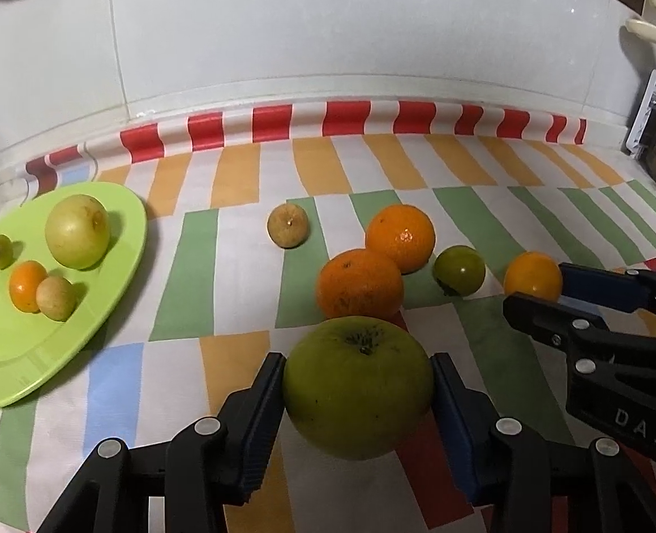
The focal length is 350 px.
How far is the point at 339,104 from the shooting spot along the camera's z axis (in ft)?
1.03

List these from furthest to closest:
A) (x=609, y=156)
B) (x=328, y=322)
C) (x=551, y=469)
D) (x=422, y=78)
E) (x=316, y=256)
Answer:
1. (x=609, y=156)
2. (x=422, y=78)
3. (x=316, y=256)
4. (x=328, y=322)
5. (x=551, y=469)

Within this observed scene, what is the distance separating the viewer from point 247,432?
0.07 meters

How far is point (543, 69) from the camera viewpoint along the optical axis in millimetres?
326

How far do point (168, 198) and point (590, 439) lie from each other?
32.9 centimetres

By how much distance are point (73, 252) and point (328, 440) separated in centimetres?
19.1

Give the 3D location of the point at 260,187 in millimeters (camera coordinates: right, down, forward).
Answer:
(-54, -63, 269)

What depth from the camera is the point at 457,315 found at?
18.0 cm

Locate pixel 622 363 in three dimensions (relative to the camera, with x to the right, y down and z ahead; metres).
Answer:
(0.098, 0.033, 0.082)

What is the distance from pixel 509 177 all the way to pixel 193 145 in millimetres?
313

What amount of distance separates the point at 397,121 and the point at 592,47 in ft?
1.06

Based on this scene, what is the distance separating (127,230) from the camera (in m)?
0.21

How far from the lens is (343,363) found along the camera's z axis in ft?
0.32

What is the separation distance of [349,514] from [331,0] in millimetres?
377

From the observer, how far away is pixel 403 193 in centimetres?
26.5

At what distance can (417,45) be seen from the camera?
30.1 centimetres

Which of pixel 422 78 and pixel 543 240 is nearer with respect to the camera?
pixel 543 240

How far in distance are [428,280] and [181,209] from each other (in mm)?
186

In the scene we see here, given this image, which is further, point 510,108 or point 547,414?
point 510,108

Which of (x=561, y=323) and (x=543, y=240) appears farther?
(x=543, y=240)

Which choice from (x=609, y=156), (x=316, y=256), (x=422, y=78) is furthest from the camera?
(x=609, y=156)

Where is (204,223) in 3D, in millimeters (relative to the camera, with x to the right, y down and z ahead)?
(-88, -30, 237)

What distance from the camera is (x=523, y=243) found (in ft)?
0.74
